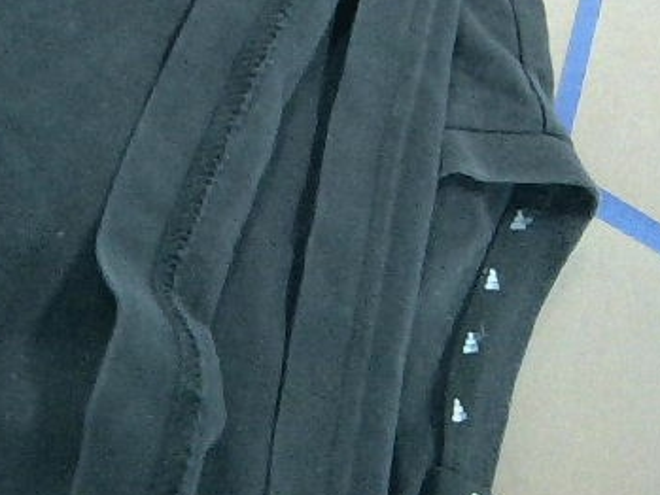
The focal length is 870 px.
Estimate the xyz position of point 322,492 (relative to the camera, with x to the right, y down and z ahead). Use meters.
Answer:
(-0.002, 0.060, 0.216)

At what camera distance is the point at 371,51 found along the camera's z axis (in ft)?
0.76

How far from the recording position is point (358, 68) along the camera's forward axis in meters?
0.23

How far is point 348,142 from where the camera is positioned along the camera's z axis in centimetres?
22.6

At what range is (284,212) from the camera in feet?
0.72

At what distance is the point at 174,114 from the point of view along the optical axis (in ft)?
0.66

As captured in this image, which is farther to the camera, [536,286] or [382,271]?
[536,286]

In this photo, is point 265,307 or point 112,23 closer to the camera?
point 112,23

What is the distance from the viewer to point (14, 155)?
17.5 centimetres

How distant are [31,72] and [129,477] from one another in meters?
0.09

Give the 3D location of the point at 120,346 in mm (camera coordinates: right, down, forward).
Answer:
(-45, 21, 184)

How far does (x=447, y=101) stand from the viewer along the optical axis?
0.837 ft

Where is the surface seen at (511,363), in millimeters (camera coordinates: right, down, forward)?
(53, 34, 263)

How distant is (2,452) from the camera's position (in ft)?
0.58

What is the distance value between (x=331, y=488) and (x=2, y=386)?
0.09 meters

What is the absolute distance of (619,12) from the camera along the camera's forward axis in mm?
306

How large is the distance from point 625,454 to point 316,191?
0.15 metres

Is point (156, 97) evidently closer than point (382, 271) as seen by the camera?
Yes

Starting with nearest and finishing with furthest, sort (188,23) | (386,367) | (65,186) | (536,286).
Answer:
(65,186), (188,23), (386,367), (536,286)

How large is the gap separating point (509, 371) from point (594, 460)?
5.3cm

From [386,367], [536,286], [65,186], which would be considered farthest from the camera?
[536,286]

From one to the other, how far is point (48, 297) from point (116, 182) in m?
0.03

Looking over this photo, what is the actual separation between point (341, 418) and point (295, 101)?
81mm
